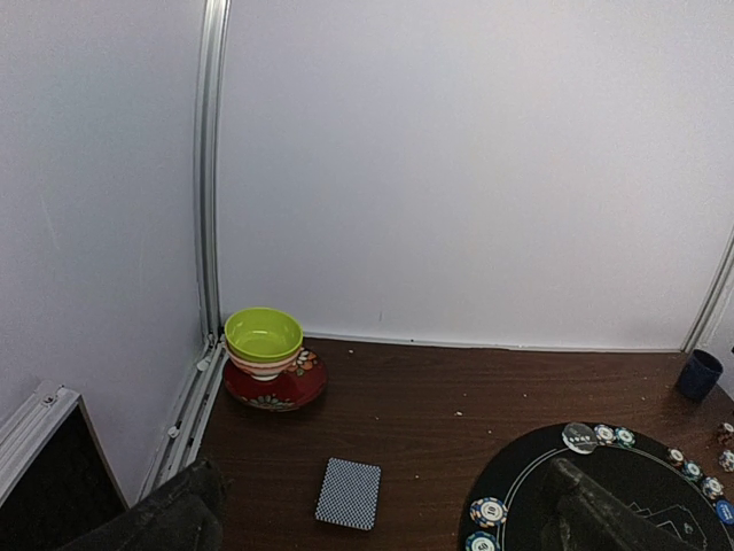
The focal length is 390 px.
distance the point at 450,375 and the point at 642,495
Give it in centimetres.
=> 37 cm.
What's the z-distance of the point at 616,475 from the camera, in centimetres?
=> 45 cm.
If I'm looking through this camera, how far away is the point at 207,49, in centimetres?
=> 46 cm.
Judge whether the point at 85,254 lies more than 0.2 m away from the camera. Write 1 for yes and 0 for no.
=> 1
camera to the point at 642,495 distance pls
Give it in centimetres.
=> 41 cm.
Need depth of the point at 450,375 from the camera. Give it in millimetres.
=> 631 mm.
